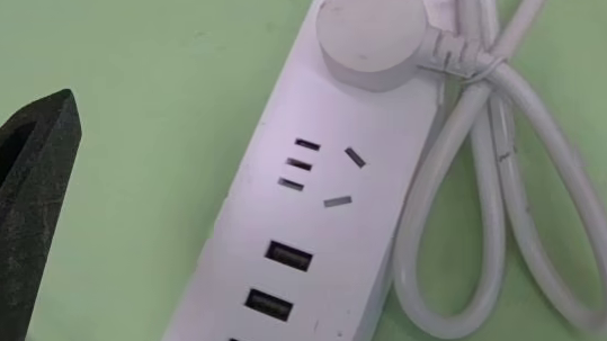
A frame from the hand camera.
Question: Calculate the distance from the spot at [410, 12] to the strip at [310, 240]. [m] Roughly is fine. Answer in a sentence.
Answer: The 3D distance between the spot at [410, 12] and the strip at [310, 240] comes to 0.07 meters.

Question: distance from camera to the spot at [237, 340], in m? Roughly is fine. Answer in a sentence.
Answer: Measured from the camera, the spot at [237, 340] is 0.19 meters away.

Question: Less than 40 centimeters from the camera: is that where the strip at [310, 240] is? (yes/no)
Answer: yes

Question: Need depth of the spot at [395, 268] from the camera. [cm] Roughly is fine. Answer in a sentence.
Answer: Seen from the camera, the spot at [395, 268] lies at a depth of 20 centimeters.

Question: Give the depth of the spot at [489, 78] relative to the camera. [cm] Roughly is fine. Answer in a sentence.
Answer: The distance from the camera to the spot at [489, 78] is 20 centimeters.

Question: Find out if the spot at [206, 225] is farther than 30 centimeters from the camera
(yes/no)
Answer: no

